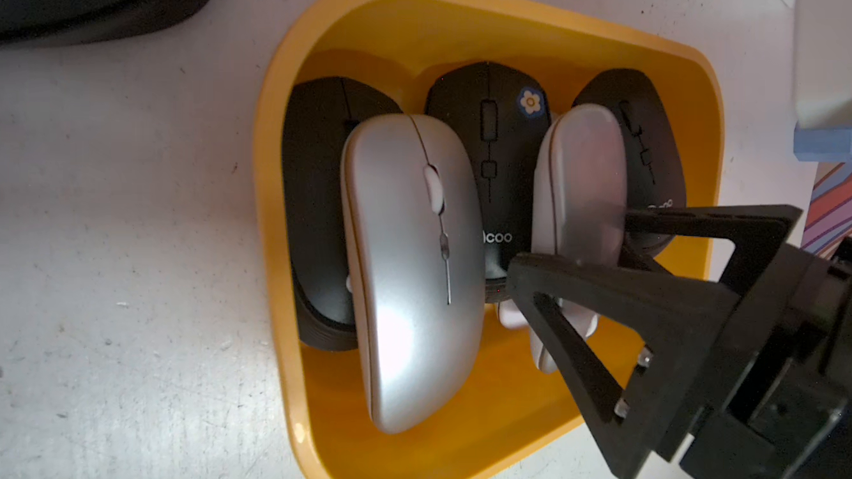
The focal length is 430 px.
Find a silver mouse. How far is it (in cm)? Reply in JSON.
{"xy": [412, 222], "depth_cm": 14.0}
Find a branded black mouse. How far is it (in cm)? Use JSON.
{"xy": [621, 89], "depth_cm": 20.7}
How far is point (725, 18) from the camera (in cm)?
34.1
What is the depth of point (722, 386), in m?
0.117
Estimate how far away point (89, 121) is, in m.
0.129
